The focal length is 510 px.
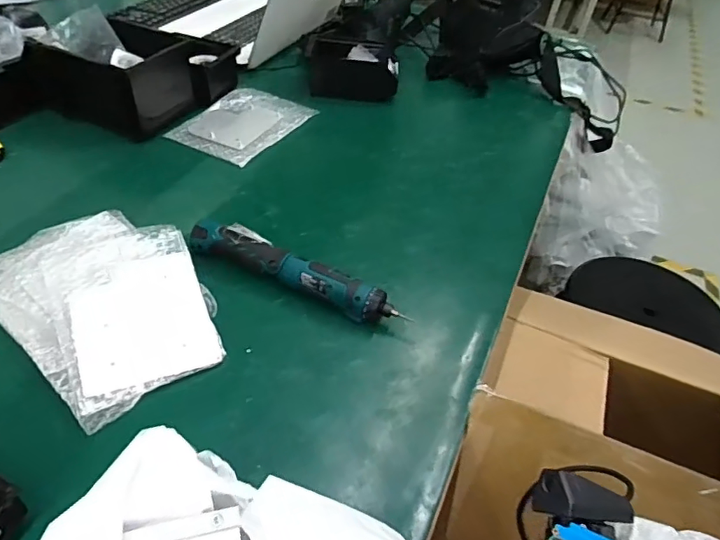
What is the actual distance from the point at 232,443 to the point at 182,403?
0.07 m

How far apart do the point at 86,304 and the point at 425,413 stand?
0.36 metres

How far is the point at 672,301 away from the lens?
3.624 ft

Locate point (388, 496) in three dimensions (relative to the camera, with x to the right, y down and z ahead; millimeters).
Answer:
(25, 195, 440)

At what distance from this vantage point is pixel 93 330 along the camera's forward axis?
1.661 feet

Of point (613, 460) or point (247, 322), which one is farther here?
point (247, 322)

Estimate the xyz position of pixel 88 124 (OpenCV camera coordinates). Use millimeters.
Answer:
(-441, -236, 831)

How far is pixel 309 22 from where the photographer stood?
1.10 m

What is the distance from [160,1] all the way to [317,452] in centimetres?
115.2

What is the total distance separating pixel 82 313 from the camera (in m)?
0.51

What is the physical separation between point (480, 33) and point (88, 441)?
1127mm

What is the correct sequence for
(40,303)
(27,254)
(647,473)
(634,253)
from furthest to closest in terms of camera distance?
(634,253), (27,254), (40,303), (647,473)

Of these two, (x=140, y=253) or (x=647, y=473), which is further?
(x=140, y=253)

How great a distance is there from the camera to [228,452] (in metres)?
0.46

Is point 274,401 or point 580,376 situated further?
point 580,376

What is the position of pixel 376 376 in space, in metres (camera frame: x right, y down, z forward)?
(0.018, 0.113, 0.540)

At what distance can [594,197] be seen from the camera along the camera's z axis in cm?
121.0

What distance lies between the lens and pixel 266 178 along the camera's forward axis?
0.77 metres

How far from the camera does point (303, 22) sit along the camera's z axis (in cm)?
106.6

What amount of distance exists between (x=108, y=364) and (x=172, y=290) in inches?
3.96

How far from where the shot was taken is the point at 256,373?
1.716 feet

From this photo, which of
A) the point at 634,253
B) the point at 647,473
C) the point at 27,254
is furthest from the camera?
the point at 634,253

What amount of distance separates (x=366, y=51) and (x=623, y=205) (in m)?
0.74
